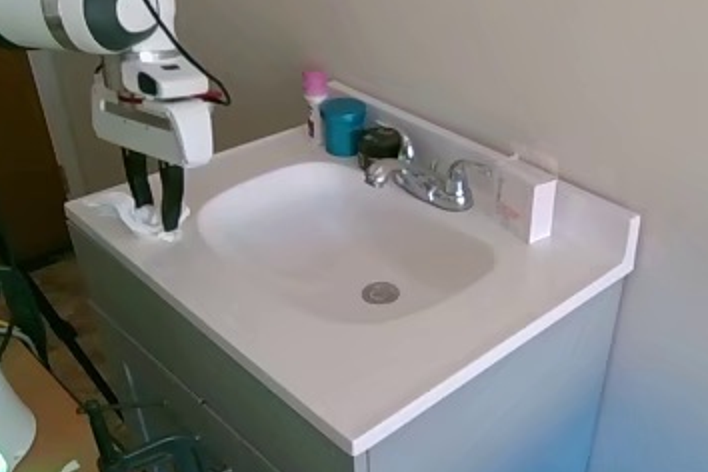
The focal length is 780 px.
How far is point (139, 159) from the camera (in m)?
0.991
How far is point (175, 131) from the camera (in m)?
0.888
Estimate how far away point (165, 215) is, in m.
0.976
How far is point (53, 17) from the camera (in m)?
0.781
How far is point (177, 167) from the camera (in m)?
0.950
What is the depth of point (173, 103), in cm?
88.3
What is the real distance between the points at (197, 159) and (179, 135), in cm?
3.5
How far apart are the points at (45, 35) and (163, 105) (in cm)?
13.2
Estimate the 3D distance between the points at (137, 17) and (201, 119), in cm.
12.8
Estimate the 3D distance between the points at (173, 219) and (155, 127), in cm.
12.1
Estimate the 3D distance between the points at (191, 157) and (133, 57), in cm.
12.6
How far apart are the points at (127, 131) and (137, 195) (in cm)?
8.6
